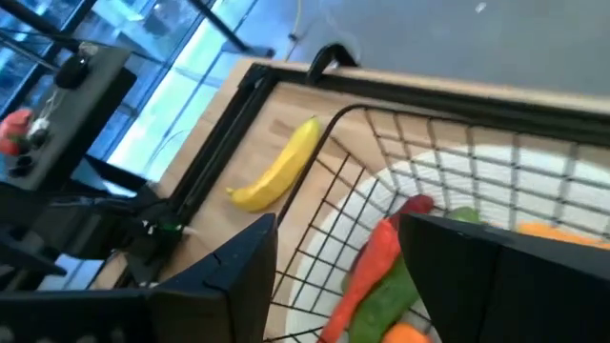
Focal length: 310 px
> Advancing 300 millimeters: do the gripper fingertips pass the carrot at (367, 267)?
yes
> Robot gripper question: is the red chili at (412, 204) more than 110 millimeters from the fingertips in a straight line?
yes
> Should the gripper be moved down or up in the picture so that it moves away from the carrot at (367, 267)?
up
